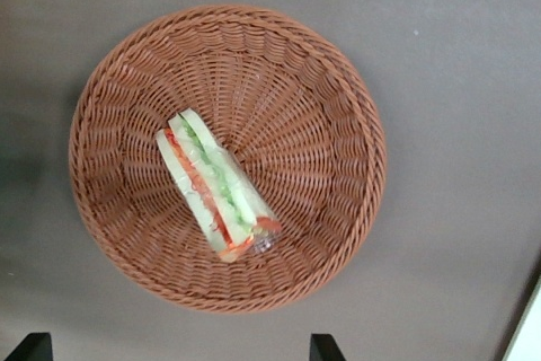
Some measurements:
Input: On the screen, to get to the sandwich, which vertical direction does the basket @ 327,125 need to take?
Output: down
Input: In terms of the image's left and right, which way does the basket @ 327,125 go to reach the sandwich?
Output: left
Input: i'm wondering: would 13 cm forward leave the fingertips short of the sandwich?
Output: yes
